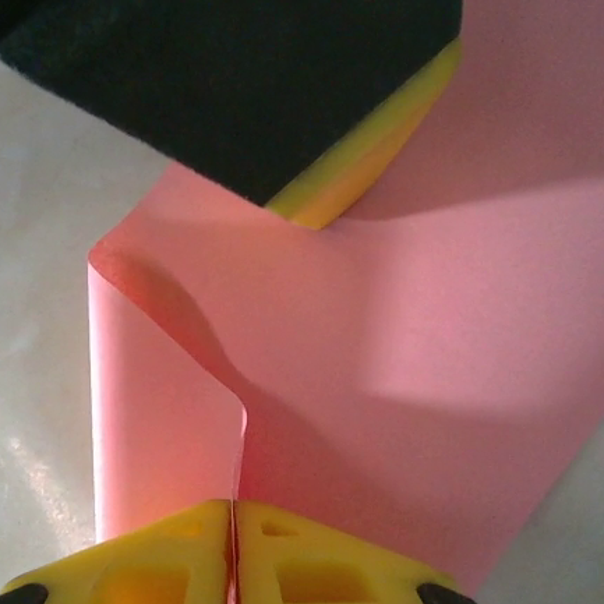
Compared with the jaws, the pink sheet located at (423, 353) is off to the right.
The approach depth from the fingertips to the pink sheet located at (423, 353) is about 0.019 metres.
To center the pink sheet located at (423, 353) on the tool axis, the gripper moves 0.035 metres to the right and 0.023 metres up.
